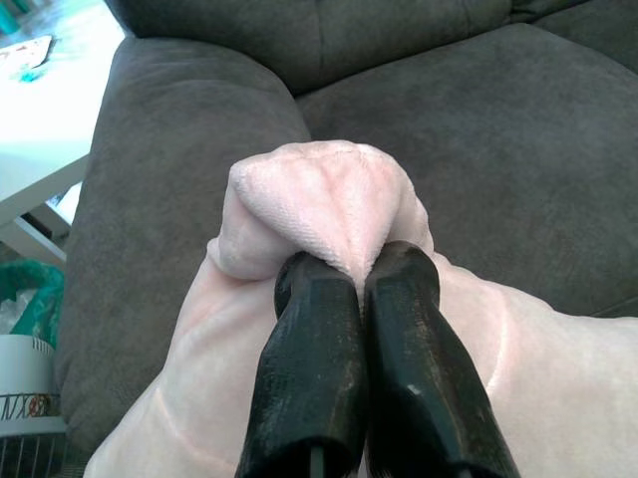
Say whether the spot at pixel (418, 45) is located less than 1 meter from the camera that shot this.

yes

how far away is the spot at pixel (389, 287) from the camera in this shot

7.1 centimeters or so.

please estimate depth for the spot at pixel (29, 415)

Maybe 43.4 centimeters.

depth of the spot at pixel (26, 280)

80.0 centimeters.

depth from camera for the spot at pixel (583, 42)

Depth: 64.2 centimeters.

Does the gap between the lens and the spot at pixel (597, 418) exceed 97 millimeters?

yes

